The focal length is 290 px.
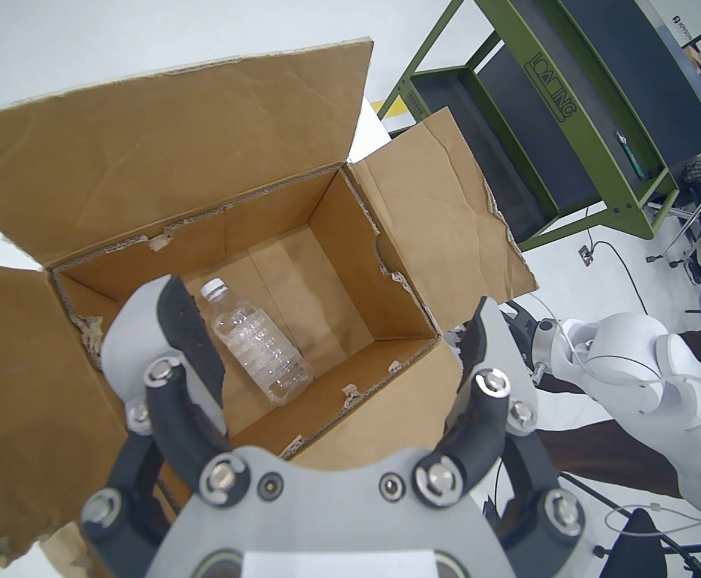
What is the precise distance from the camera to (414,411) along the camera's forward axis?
29.6cm

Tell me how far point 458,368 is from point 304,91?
31.6 centimetres

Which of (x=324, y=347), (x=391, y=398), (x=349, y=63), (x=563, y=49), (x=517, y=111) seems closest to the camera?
(x=349, y=63)

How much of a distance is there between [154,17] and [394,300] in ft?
5.370

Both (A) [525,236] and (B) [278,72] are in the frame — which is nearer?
(B) [278,72]

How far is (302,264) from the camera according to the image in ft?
1.482

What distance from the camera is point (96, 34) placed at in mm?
961

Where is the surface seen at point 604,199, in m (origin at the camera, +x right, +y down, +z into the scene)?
(0.585, -0.206, 0.650)

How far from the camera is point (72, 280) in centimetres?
22.6

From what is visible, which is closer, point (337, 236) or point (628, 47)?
point (337, 236)

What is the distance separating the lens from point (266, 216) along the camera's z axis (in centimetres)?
34.6

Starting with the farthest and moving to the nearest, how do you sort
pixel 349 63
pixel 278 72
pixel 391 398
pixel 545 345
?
pixel 545 345 > pixel 391 398 > pixel 349 63 > pixel 278 72

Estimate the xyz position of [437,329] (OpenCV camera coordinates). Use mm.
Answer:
(102, 47, 343)

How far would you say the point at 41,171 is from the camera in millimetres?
151

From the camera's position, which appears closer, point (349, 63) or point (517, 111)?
point (349, 63)

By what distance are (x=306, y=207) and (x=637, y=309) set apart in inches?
105.01

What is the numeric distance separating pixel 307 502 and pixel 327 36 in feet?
6.435

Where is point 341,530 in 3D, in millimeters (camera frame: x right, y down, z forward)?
(-2, 45, 51)

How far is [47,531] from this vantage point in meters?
0.114

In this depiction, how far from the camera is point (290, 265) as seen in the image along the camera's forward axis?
17.47 inches

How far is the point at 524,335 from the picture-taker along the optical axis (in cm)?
38.1

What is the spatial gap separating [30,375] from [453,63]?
2.394m

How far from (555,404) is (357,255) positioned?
1.633 metres
